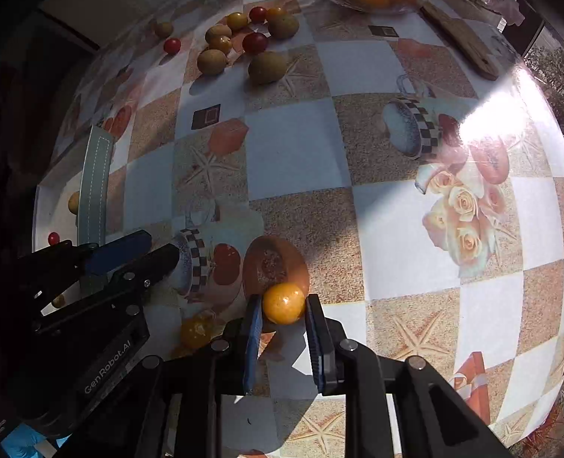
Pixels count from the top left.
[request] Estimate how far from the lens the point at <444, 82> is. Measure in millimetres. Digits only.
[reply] 116
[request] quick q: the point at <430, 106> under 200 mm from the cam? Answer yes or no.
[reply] yes
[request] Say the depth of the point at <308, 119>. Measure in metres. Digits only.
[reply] 0.138
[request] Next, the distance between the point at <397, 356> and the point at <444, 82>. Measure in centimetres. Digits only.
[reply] 19.9
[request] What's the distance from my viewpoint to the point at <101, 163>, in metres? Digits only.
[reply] 0.177
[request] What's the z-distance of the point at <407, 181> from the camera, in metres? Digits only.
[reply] 0.119
